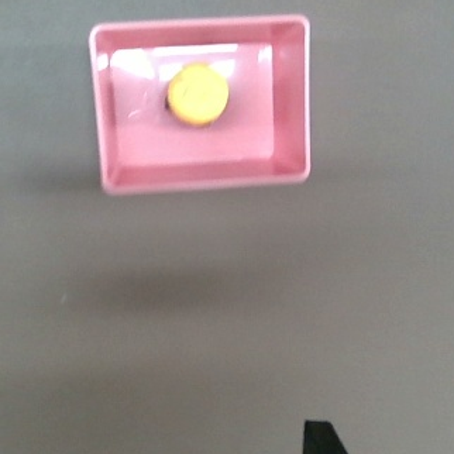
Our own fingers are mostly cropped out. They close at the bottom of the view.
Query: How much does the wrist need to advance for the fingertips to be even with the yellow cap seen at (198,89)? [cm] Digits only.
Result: 20.2
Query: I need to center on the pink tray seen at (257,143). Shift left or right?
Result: right
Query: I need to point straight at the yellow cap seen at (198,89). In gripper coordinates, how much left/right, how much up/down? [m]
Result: right 0.022 / up 0.131
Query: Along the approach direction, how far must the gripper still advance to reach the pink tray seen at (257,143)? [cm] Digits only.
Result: 28.8
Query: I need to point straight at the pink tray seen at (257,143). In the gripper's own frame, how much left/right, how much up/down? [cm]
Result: right 7.2 / up 10.2
